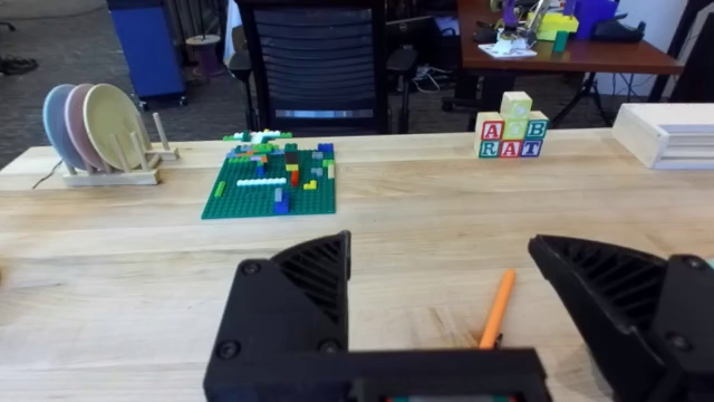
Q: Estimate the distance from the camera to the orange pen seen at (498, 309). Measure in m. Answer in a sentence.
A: The camera sees the orange pen seen at (498, 309) at a depth of 0.36 metres.
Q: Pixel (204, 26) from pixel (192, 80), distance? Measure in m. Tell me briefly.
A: Going straight from pixel (204, 26) to pixel (192, 80) covers 0.77 metres.
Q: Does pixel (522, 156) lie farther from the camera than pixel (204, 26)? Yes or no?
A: no
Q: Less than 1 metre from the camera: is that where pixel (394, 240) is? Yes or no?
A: yes
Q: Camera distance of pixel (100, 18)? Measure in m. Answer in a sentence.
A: The distance between the camera and pixel (100, 18) comes out to 5.81 metres.
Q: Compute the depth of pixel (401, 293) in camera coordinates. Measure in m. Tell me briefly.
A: The photo places pixel (401, 293) at a depth of 0.39 metres.
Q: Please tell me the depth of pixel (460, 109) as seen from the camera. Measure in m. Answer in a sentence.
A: Relative to the camera, pixel (460, 109) sits at a depth of 3.01 metres.
